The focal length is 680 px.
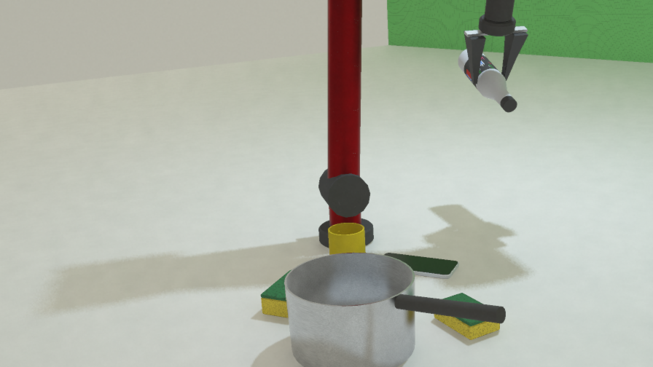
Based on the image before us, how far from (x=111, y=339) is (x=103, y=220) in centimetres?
68.8

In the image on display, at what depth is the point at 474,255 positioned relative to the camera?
1388 millimetres

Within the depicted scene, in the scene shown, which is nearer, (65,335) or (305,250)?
(65,335)

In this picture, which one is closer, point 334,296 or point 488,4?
point 334,296

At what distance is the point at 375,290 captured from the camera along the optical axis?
1.143 metres

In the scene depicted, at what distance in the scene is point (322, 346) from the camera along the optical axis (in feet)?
3.217

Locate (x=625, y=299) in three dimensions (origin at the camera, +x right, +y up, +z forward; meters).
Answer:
(0.511, -0.198, 1.163)

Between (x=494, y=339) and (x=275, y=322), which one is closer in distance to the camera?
(x=494, y=339)

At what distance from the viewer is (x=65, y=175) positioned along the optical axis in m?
2.261

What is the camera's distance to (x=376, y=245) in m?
1.481

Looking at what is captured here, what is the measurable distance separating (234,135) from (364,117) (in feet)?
1.882

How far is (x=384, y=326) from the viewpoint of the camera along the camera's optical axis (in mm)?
971

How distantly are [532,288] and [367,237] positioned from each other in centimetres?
38.3

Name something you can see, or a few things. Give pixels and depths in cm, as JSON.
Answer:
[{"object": "bottle", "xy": [489, 81], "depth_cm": 145.1}, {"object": "phone", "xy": [428, 265], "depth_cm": 133.6}, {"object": "pot", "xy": [364, 324], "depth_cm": 96.0}]

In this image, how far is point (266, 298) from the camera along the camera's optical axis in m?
1.182

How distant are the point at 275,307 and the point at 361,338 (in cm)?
25.5

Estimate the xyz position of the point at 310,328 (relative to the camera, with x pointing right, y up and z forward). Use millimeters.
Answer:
(-23, -210, 983)

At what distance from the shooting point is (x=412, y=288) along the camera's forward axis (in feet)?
3.306
